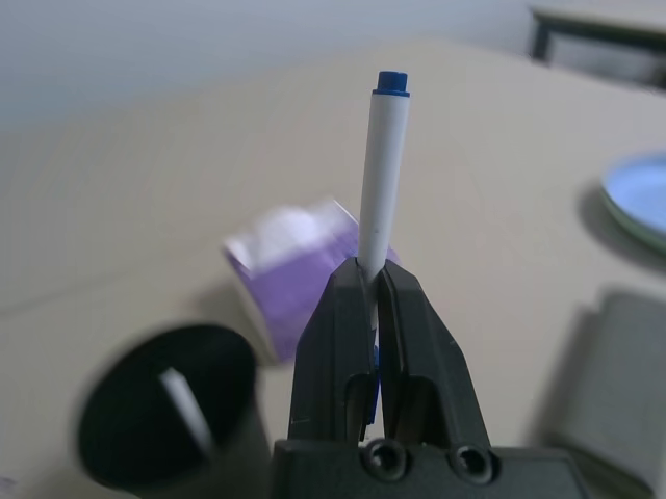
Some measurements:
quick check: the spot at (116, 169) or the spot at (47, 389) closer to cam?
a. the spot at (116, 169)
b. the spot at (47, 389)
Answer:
b
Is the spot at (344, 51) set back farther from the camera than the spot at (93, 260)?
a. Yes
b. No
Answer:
a
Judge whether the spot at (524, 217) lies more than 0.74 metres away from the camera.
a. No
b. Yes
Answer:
a
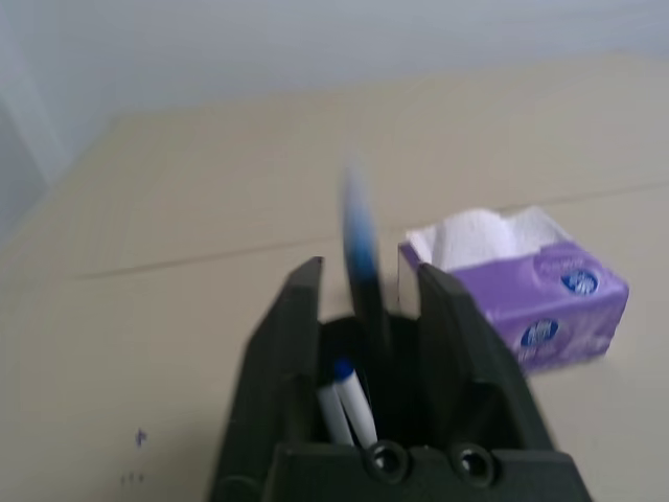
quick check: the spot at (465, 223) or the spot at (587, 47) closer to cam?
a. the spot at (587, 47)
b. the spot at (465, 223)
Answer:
b
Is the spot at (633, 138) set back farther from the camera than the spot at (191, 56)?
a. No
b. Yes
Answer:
a
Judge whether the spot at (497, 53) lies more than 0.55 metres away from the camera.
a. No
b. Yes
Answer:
b
